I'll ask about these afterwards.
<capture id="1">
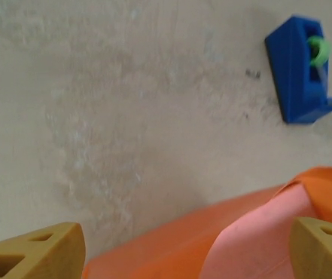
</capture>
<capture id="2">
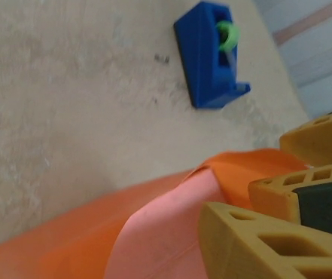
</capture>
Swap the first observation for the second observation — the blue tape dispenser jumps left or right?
left

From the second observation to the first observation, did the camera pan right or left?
left

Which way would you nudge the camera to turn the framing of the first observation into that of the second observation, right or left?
right

